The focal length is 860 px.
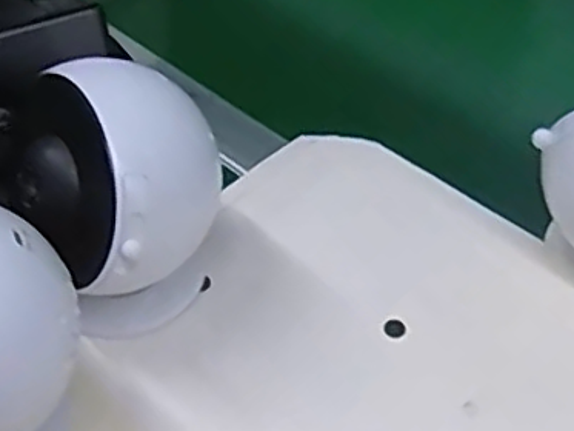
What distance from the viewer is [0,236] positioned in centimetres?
32.1

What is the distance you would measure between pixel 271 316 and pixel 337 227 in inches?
2.69

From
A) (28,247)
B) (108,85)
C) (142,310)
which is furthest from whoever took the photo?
(142,310)

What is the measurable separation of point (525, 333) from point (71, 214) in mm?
223

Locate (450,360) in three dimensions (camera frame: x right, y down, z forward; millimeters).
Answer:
(78, 69, 415)

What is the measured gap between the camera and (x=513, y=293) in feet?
1.440

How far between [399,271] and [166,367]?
13.0 centimetres

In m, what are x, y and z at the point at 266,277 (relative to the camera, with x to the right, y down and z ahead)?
(-0.011, 0.032, 0.450)

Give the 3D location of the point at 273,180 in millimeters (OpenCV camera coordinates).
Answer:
(-8, -20, 499)

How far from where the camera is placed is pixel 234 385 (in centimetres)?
40.6

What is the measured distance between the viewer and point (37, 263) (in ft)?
1.071

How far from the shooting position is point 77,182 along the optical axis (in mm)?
374

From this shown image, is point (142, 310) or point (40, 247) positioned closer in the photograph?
point (40, 247)

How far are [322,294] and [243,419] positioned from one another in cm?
8.2

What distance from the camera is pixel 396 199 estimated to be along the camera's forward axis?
0.481m

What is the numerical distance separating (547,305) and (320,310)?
112 mm

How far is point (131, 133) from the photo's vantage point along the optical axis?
0.358 metres

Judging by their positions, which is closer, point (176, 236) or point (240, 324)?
point (176, 236)

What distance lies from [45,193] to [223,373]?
11.9cm

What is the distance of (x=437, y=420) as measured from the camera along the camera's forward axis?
394 mm

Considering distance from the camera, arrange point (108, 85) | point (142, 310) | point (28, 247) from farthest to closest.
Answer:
point (142, 310), point (108, 85), point (28, 247)

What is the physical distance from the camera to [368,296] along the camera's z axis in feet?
1.448

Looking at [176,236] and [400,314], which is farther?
[400,314]
